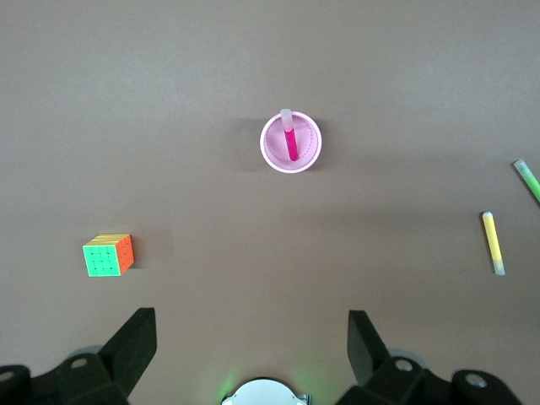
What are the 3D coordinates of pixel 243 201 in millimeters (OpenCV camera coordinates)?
(-53, -9, 600)

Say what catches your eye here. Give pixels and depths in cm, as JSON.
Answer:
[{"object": "pink marker", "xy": [293, 145], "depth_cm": 52.0}]

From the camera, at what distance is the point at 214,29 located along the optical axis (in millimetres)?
526

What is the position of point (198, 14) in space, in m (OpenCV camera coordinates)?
(-0.118, -0.307, 0.521)

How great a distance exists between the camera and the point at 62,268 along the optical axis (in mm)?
643

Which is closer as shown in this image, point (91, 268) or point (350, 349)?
point (350, 349)

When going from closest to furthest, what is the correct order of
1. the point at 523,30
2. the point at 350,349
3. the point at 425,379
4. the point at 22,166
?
the point at 425,379 → the point at 350,349 → the point at 523,30 → the point at 22,166

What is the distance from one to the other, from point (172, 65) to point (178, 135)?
0.376 feet

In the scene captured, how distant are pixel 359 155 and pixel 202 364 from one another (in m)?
0.54

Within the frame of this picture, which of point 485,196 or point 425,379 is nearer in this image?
point 425,379

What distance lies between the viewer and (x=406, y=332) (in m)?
0.66

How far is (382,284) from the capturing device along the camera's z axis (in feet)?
2.09

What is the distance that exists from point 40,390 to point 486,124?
66.0 centimetres

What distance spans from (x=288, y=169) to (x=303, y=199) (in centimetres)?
11.3

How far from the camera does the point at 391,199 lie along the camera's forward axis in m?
0.59

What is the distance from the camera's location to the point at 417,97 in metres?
0.55

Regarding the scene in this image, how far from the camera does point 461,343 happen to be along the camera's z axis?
66.6 cm

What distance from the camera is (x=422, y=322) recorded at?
656 mm
